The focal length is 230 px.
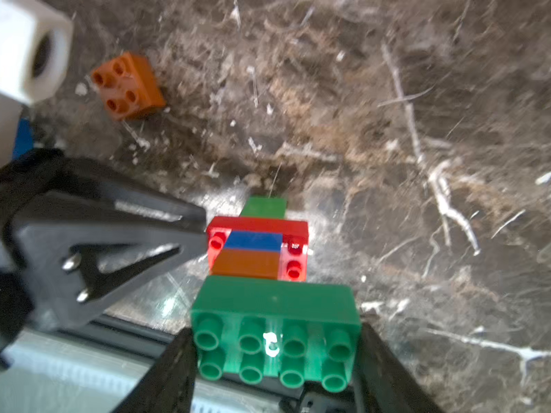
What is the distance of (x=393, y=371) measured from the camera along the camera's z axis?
68 millimetres

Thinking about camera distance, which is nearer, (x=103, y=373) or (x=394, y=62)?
(x=394, y=62)

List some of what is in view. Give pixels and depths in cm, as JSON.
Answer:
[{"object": "top green eight-stud brick", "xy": [274, 304], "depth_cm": 9.0}, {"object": "loose orange square brick", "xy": [127, 85], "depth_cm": 15.5}]

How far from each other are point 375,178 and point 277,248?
0.104 metres

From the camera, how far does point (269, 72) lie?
0.162 meters

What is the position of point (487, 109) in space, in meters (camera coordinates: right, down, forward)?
(0.145, -0.062, 0.157)

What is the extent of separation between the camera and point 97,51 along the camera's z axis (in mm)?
168

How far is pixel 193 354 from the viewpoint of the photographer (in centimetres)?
8.9

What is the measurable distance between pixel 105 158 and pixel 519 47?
308 mm

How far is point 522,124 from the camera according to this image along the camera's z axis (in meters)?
0.157

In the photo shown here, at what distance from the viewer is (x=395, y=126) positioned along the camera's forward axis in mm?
166

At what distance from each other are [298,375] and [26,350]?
40.3 cm

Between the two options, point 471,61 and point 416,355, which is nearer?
point 471,61

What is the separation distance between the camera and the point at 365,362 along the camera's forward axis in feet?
0.262

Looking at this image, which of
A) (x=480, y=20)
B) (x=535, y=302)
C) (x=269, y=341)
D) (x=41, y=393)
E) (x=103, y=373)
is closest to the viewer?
(x=269, y=341)

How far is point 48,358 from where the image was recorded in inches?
11.76

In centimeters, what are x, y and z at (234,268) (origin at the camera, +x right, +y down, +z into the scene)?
(-1.9, 2.7, 10.9)

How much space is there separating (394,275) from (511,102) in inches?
5.71
